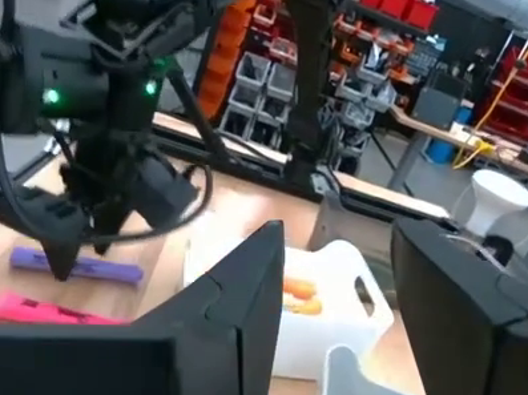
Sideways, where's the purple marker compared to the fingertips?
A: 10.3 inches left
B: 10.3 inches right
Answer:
A
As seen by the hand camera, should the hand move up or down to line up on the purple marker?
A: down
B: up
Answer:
A
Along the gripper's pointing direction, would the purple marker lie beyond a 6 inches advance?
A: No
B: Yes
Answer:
B
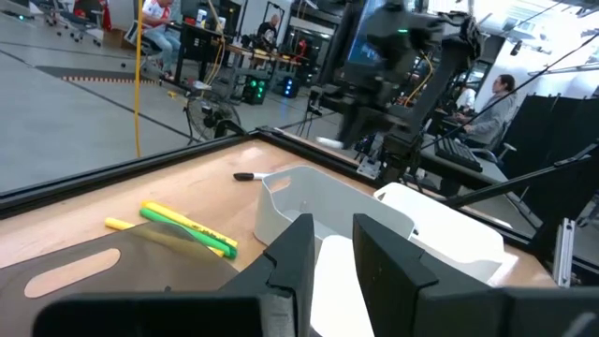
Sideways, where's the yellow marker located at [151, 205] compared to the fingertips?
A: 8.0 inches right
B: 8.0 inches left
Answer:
B
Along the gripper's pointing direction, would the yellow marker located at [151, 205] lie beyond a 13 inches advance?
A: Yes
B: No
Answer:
B
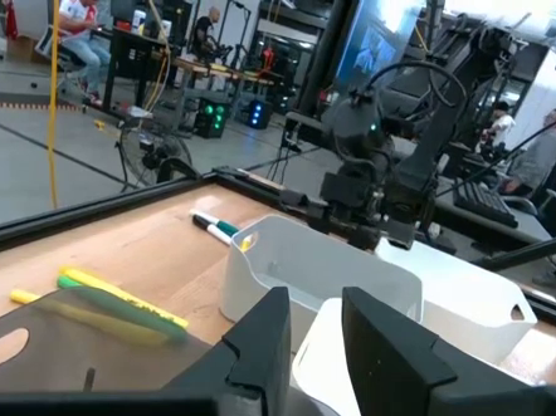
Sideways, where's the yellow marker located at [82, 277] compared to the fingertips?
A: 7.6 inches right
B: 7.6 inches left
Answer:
B
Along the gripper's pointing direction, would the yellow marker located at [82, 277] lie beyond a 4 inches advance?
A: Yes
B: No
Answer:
A
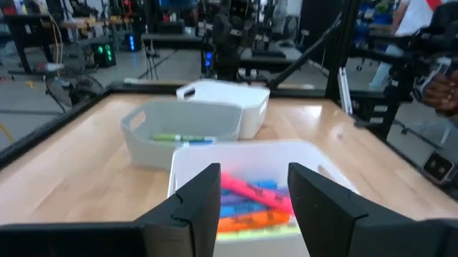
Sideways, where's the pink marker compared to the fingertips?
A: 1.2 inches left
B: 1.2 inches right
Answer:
B
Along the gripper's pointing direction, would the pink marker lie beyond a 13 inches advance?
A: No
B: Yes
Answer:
A
